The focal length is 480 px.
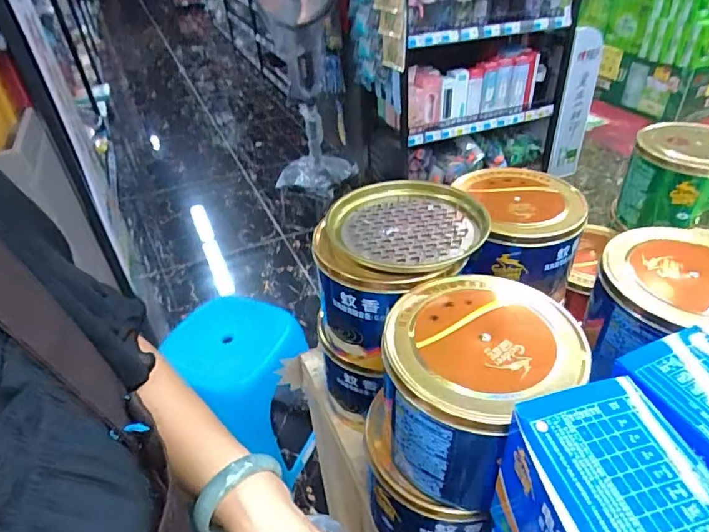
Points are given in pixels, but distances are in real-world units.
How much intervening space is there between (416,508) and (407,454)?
47 mm

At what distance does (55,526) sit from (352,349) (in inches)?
11.41

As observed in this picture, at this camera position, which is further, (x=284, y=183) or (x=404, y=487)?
(x=284, y=183)

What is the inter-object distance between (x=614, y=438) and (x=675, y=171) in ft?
1.398

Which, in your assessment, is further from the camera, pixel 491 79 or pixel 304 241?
pixel 304 241

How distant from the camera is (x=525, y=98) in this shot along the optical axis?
199.5 cm

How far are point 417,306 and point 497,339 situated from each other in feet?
0.206

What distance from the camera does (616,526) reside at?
20.1cm

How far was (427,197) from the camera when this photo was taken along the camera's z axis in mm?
468

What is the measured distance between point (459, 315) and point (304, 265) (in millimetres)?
1852

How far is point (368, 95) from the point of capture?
2.524 m

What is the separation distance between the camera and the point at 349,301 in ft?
1.318

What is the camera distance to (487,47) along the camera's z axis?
2.257 m

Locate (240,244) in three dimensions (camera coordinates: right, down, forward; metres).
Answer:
(-0.559, -0.106, 2.412)

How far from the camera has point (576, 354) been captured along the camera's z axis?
1.030 ft

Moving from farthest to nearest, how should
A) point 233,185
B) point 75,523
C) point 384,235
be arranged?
1. point 233,185
2. point 384,235
3. point 75,523

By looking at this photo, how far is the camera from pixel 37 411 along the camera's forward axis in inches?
6.89

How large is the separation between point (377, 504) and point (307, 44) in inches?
94.27

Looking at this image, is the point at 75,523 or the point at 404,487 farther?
the point at 404,487

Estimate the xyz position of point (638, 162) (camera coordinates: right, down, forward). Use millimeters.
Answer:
(339, -124, 553)

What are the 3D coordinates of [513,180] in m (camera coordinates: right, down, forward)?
(0.170, -0.092, 0.503)

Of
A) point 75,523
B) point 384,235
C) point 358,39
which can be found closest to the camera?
point 75,523

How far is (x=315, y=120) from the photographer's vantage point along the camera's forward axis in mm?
2701
